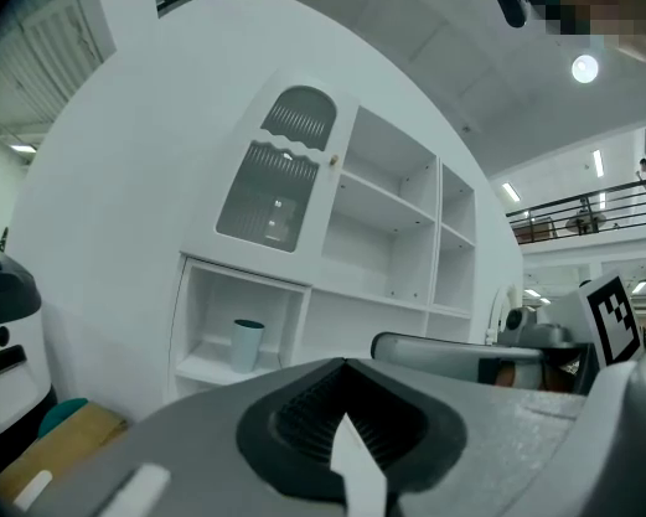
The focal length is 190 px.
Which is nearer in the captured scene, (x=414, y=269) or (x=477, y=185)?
(x=414, y=269)

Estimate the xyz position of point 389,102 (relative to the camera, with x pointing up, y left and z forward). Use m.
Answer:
(1.000, -0.399, 0.943)

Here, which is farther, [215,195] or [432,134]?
[432,134]

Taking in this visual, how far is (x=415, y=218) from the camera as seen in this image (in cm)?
61.4

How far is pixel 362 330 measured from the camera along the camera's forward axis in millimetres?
732

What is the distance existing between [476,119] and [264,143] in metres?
5.148

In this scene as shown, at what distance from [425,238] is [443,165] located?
1.176ft

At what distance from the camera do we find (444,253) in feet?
2.642

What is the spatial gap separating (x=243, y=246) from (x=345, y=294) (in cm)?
26.1

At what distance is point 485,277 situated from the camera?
1.045 meters

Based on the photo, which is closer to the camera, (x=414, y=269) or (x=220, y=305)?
(x=220, y=305)

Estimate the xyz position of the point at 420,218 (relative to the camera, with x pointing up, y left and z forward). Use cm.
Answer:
(14.5, -34.6, 60.5)

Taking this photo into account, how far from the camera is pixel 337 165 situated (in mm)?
472

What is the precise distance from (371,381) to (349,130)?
2.011 ft

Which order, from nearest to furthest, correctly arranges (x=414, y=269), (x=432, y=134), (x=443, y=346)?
(x=443, y=346) < (x=414, y=269) < (x=432, y=134)

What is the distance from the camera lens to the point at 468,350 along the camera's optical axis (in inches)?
3.16

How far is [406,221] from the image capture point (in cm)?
65.2

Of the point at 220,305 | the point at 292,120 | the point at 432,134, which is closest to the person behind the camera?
the point at 292,120

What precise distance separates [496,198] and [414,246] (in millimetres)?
1483

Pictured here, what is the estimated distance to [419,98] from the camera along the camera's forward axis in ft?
3.528

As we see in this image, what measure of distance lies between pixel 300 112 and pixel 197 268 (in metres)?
0.495

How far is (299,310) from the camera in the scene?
43.0 centimetres

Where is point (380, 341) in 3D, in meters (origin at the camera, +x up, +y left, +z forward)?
(-0.056, -0.037, 0.114)
